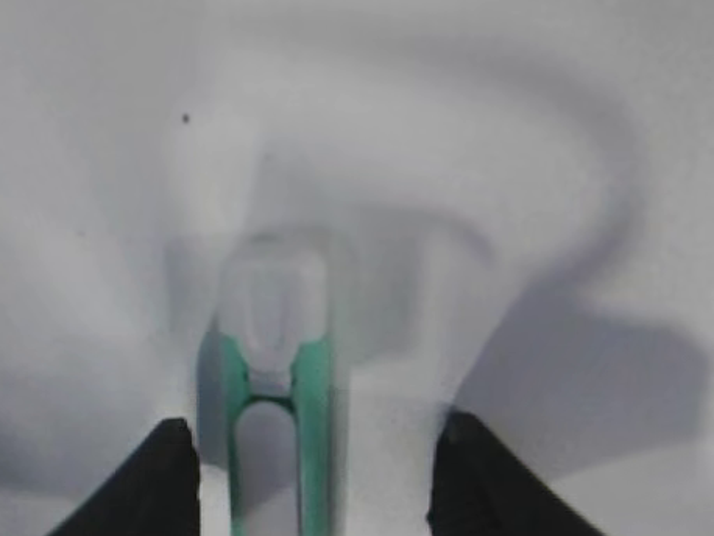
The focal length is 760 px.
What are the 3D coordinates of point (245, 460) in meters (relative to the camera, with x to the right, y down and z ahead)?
(-0.017, 0.029, 0.114)

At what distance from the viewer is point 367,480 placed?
0.411ft

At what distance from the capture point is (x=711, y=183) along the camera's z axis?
0.342ft

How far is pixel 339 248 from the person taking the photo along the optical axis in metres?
0.12

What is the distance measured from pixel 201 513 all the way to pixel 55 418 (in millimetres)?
30

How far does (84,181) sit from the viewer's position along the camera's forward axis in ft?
0.39

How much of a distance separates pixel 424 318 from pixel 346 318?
1.2 centimetres

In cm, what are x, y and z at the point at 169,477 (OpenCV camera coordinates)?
(-2.4, 2.6, 9.5)

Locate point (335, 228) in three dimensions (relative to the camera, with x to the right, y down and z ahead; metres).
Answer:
(-0.003, -0.006, 0.114)

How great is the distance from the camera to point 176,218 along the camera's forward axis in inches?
4.61

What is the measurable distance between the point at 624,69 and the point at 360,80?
0.113 feet

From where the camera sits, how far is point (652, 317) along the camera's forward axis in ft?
0.36

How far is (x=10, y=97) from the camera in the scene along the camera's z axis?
0.12m

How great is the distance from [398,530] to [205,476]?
0.03m

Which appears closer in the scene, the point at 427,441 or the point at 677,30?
the point at 677,30

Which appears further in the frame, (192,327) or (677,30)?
(192,327)

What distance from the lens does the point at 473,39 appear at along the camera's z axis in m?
0.10

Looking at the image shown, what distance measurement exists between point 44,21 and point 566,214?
0.08 meters

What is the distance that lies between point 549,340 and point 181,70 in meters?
0.07

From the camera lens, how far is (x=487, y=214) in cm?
11.0
